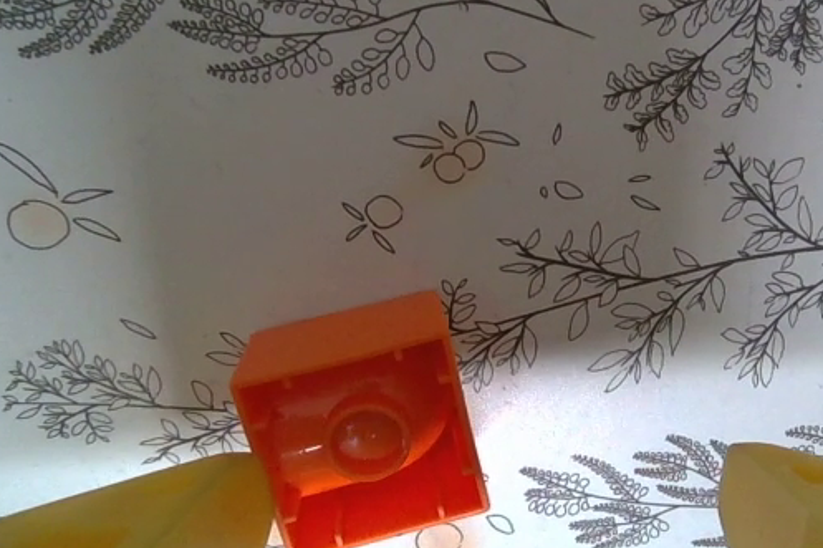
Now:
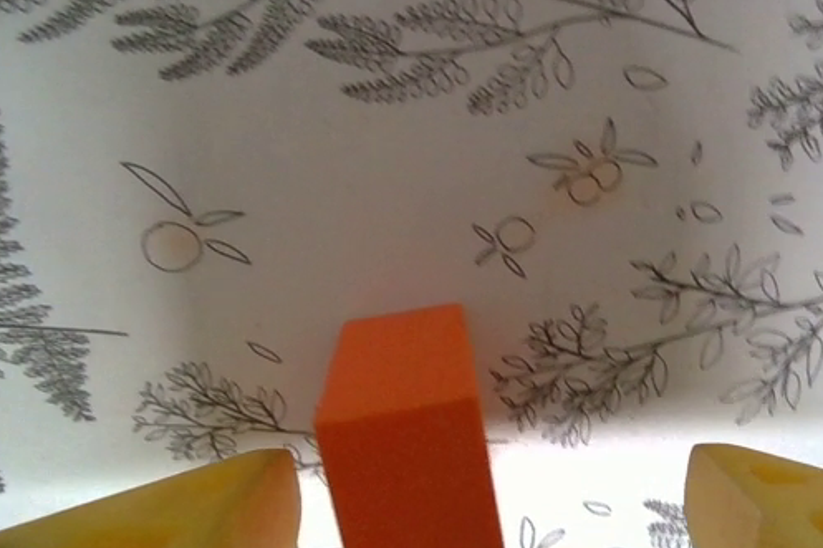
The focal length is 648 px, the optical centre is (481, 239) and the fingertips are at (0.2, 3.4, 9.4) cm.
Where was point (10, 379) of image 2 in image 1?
out of view
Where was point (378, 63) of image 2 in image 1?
[242, 44]
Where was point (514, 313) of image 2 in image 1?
[385, 288]
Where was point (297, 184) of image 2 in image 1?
[165, 162]
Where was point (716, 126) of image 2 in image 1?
[574, 108]
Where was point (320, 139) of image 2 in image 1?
[186, 119]
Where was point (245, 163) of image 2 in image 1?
[112, 141]
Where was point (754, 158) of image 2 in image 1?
[611, 139]
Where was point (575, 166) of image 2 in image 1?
[440, 145]
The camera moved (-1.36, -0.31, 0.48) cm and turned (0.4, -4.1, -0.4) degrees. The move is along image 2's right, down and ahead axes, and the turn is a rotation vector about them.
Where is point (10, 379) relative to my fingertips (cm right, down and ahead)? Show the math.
Match in image 1: out of view, so can't triangulate
Depth by eye ≈ 10.0 cm
Right of the camera = (x − centre x) × depth / focal length = (10 − 481) × 10.0 / 648 = -7.3 cm
Down from the camera = (y − centre y) × depth / focal length = (379 − 239) × 10.0 / 648 = 2.2 cm
From the fingertips = (right, down, depth) − fingertips = (-7.3, 2.2, 10.0) − (0.2, 3.4, 9.4) = (-7.5, -1.2, 0.6) cm
Between the fingers? no
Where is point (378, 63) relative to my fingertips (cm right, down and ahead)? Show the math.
Match in image 1: (242, 44)
Lens distortion: small
Without the rotation = (242, 44) rotated by (-0.4, 4.1, 0.4) degrees = (295, 52)
Shift in x = 295 − 378 = -83 px
Pixels from centre = 295 − 481 = -186 px
Depth = (focal length × move right − pixels from centre × move ahead) / shift = (648 × (-1.36) − (-186) × 0.48) / (-83) = (-881.28 − (-89.28)) / (-83) = -792 / (-83) = 9.5 cm
Right of the camera = (x − centre x) × depth / focal length = (378 − 481) × 9.5 / 648 = -1.5 cm
Down from the camera = (y − centre y) × depth / focal length = (63 − 239) × 9.5 / 648 = -2.6 cm
From the fingertips = (right, down, depth) − fingertips = (-1.5, -2.6, 9.5) − (0.2, 3.4, 9.4) = (-1.7, -6.0, 0.1) cm
Between the fingers? no
